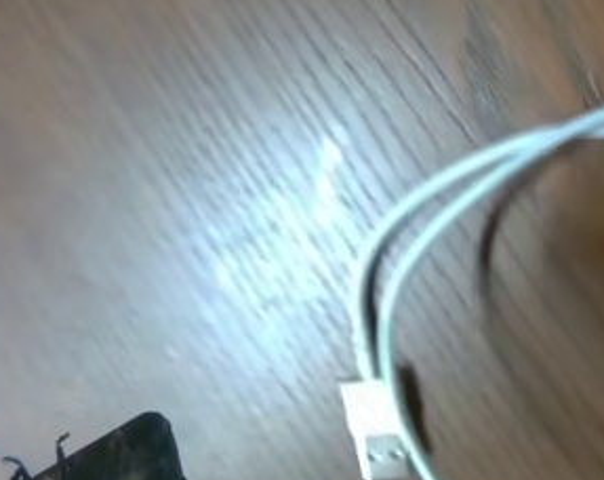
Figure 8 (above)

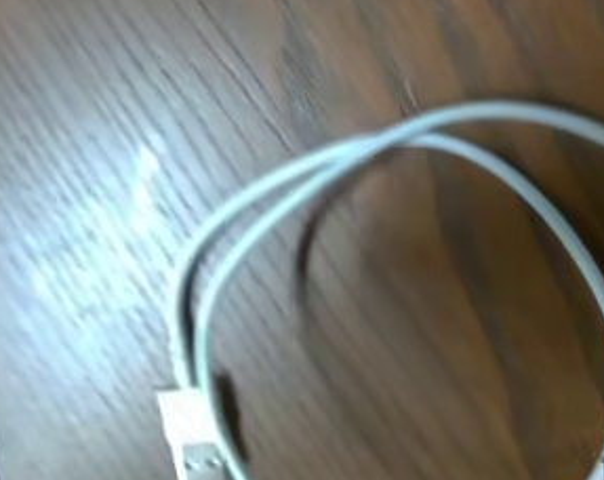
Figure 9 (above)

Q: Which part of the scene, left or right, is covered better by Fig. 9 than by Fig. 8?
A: right
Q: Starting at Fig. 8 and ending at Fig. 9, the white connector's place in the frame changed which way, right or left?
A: left
